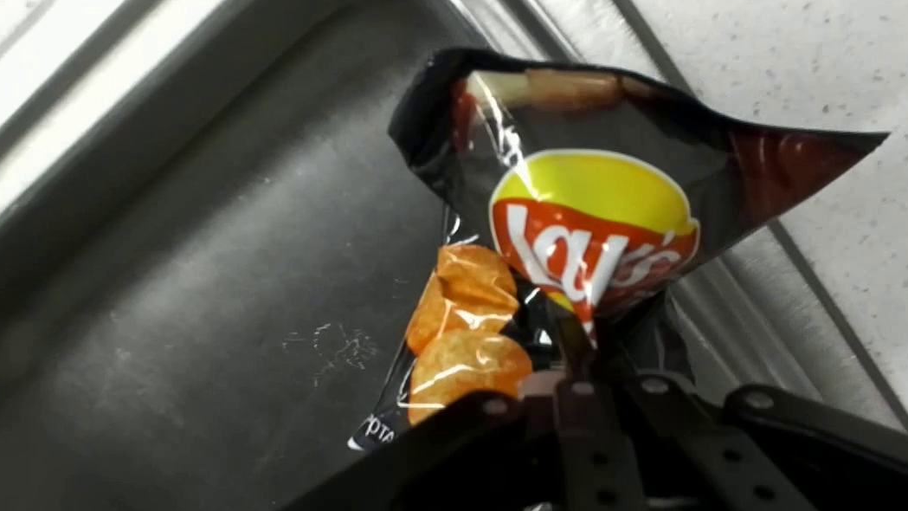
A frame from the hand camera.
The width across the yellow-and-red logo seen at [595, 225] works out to 45 millimetres.
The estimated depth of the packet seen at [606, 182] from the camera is 143 millimetres.
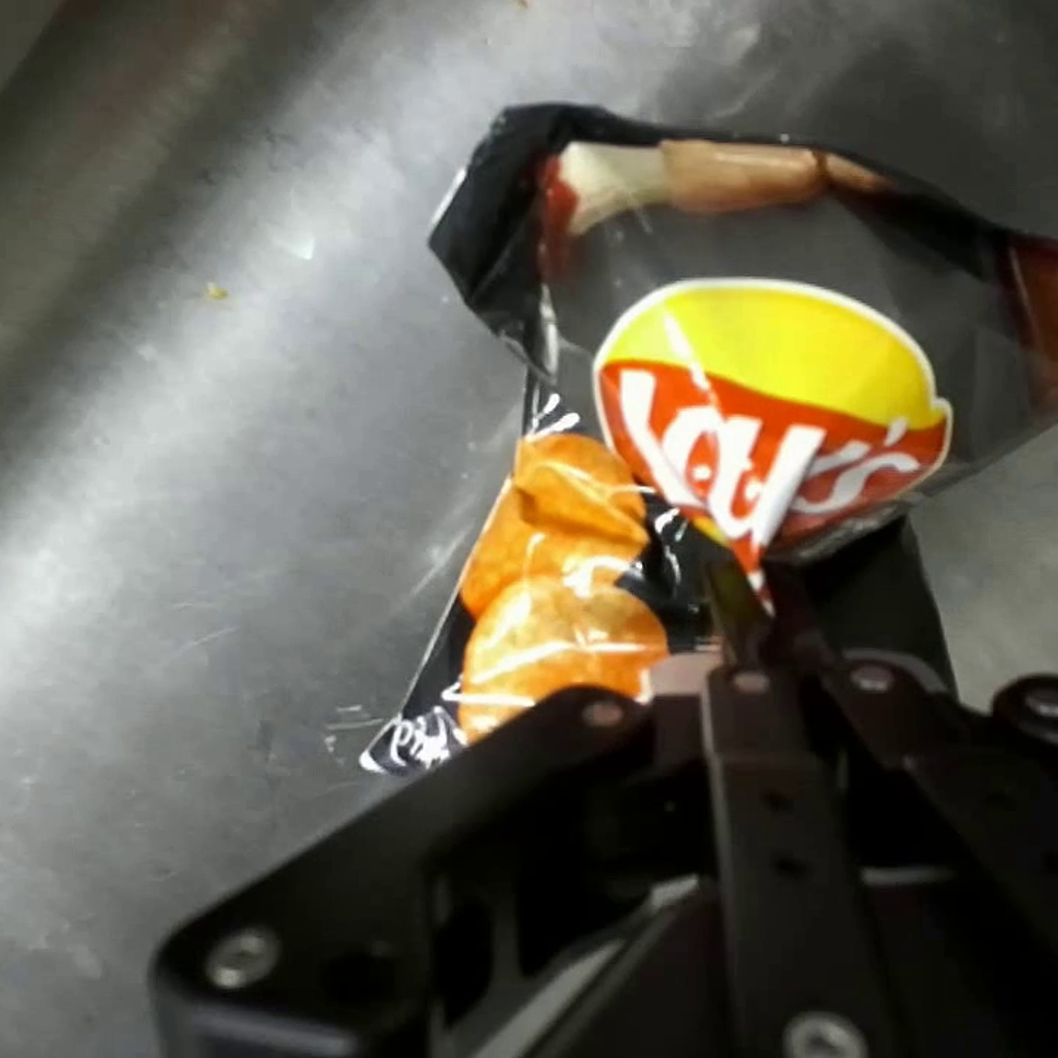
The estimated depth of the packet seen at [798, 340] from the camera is 145 millimetres.
